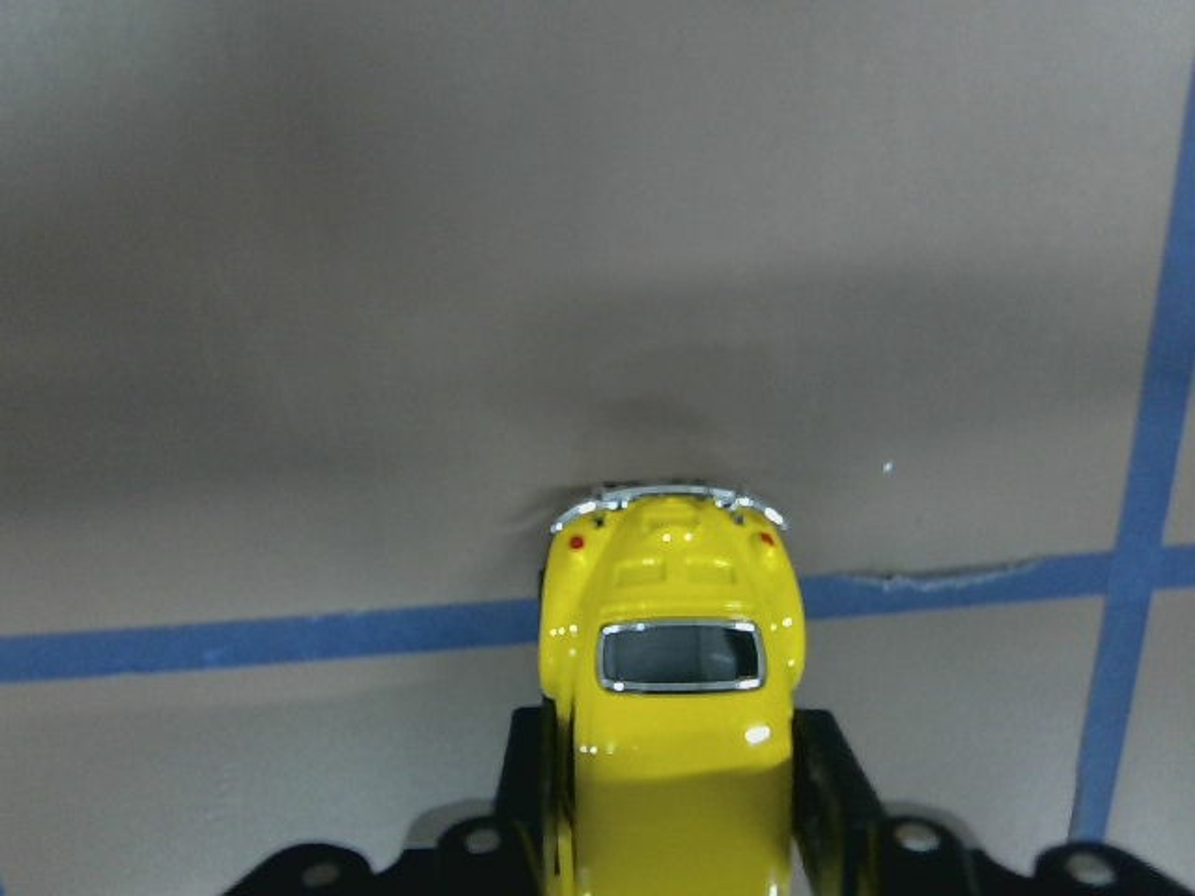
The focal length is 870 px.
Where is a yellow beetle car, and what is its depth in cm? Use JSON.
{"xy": [669, 615], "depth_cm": 13.3}
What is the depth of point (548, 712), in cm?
14.0
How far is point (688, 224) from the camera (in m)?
0.151
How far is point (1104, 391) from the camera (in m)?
0.168
